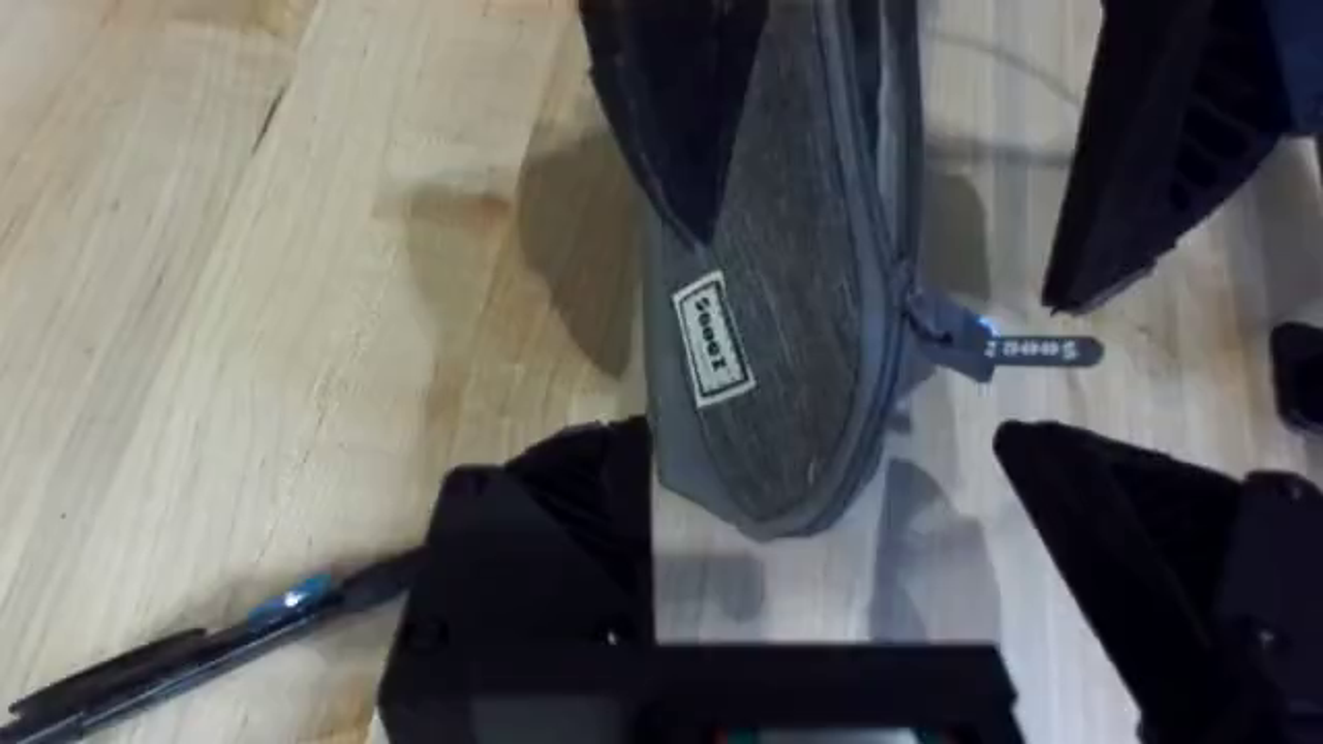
The 3D distance between the dark pen at column 89, row 701 and the small white label at column 718, row 364 comes to 191 mm.
The camera sees the dark pen at a depth of 199 mm.
The length of the small white label is about 37 mm.
The z-distance from the camera to the small white label is 219 mm.
